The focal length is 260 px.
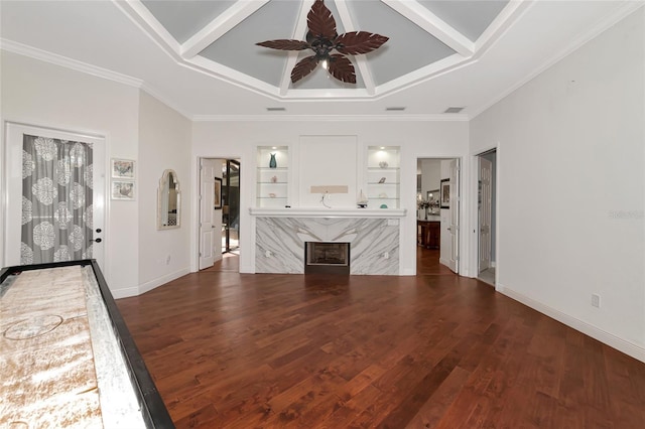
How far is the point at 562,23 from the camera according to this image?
262 centimetres

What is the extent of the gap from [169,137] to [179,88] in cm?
93

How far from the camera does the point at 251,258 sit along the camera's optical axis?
5.32m

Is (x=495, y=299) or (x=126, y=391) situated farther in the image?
(x=495, y=299)

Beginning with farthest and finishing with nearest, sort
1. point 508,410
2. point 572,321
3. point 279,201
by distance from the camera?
point 279,201 → point 572,321 → point 508,410

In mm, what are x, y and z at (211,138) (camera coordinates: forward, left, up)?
(5332, 2245, 1534)

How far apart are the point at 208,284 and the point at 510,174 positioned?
509 cm

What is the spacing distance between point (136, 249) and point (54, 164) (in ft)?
4.69

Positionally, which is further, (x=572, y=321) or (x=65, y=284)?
(x=572, y=321)

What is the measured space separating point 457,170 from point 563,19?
9.63ft

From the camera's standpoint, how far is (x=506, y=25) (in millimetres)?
2656

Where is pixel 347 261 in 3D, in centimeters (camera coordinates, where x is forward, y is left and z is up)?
(535, -50, -95)

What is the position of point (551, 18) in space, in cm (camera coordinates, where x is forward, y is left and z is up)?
(255, -221, 189)

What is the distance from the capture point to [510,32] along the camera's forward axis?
9.00 feet

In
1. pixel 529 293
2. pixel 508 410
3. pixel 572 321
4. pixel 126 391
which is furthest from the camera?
pixel 529 293

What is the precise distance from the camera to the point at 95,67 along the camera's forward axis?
3498 mm

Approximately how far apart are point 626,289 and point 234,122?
599cm

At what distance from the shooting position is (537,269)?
11.3 ft

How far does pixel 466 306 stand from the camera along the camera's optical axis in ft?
11.6

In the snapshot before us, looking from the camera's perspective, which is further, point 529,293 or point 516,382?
point 529,293

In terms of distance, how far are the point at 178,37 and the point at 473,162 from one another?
5.05m

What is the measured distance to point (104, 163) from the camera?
3686 millimetres

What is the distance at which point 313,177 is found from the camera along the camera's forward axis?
5418 millimetres
